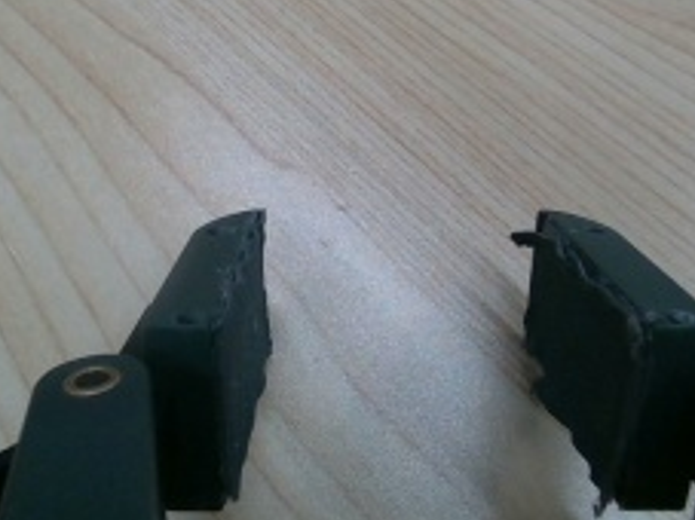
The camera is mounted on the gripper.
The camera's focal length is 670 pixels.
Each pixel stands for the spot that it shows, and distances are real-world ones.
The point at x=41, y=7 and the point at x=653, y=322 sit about 141 mm from each other.
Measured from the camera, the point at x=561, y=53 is 140 mm away.
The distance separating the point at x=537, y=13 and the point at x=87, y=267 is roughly 108 mm.
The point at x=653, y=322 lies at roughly 67 mm from the camera.
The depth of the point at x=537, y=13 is 145 mm.
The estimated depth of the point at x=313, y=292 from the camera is 115 mm.
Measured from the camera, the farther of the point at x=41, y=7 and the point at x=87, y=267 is the point at x=41, y=7.
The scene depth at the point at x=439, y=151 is 128 mm.
